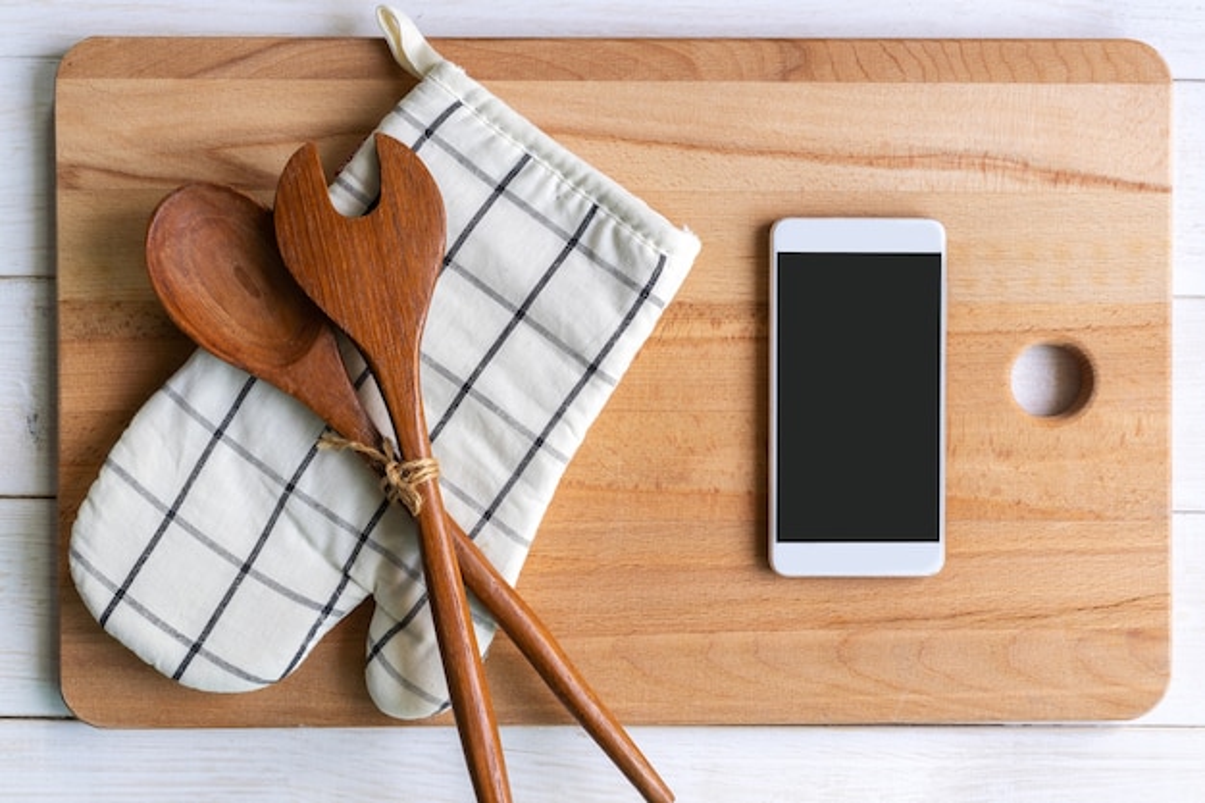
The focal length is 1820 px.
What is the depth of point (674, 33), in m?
0.719
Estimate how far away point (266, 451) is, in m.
0.689
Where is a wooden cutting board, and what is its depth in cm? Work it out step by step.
Pixel: (703, 370)
Edge pixels: (64, 270), (1165, 424)
Size in pixels = sqrt((1165 - 64)^2 + (424 - 270)^2) = 1112 px
Physical size: about 43.5 cm
Distance = focal length * physical size / size in pixels = 1820 * 43.5 / 1112 = 71.2 cm
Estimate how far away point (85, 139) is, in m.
0.702
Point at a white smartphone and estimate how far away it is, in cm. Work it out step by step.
Pixel: (857, 395)
Edge pixels: (857, 218), (857, 572)
Size in pixels = 572 - 218 = 354 px
Physical size: about 13.7 cm
Distance = focal length * physical size / size in pixels = 1820 * 13.7 / 354 = 70.4 cm
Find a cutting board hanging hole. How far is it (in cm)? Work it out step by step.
Pixel: (1053, 380)
Edge pixels: (1013, 382), (1094, 378)
Size in pixels = sqrt((1094 - 1013)^2 + (382 - 378)^2) = 81 px
Physical size: about 3.2 cm
Distance = focal length * physical size / size in pixels = 1820 * 3.2 / 81 = 71.9 cm
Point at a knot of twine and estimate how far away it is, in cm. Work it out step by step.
Pixel: (391, 468)
Edge pixels: (324, 434), (422, 497)
Size in pixels = sqrt((422 - 324)^2 + (497 - 434)^2) = 117 px
Physical size: about 4.3 cm
Distance = focal length * physical size / size in pixels = 1820 * 4.3 / 117 = 66.9 cm
